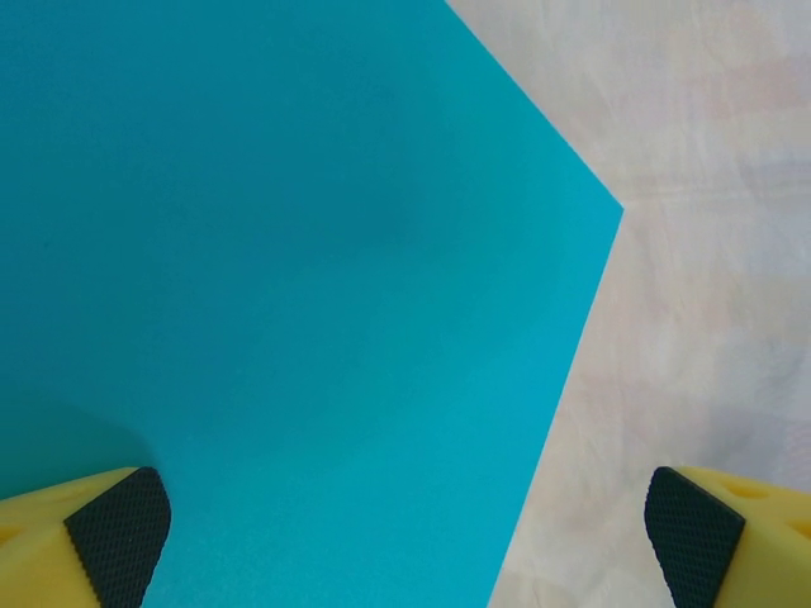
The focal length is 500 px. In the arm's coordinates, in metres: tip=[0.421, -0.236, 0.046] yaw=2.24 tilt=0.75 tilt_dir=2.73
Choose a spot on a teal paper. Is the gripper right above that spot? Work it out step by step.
Teal paper: pixel (306, 246)
Spot straight below the gripper: (321, 445)
Gap right in the picture ≈ -0.002 m
Gap up in the picture ≈ 0.045 m
Picture right, in the arm's axes = (cos(yaw), sin(yaw)) = (cos(2.24), sin(2.24)) = (-0.620, 0.784)
Picture up, in the arm's axes = (-sin(yaw), cos(yaw)) = (-0.784, -0.620)
Move = gap right * picture right + gap up * picture up = -0.002 * (-0.620, 0.784) + 0.045 * (-0.784, -0.620) = (-0.034, -0.029) m
New position = tip + move = (0.421, -0.236) + (-0.034, -0.029) = (0.387, -0.265) m
Distance to move = sqrt((-0.034)^2 + (-0.029)^2) = 0.045 m
Lined up (within 0.02 m)? 0.045 >= 0.02, so no
